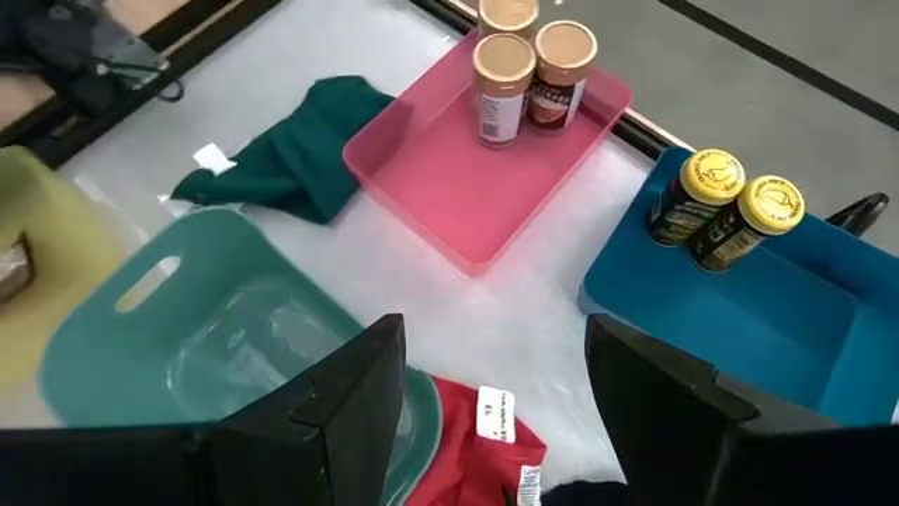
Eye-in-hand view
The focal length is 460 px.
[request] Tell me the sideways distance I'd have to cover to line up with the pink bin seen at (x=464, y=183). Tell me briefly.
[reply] My estimate is 0.8 centimeters to the left.
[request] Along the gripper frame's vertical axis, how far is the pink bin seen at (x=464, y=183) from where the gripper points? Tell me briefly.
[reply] You'd move 5.0 centimeters down.
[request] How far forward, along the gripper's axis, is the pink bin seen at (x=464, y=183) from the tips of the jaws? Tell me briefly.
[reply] Something like 41.0 centimeters.
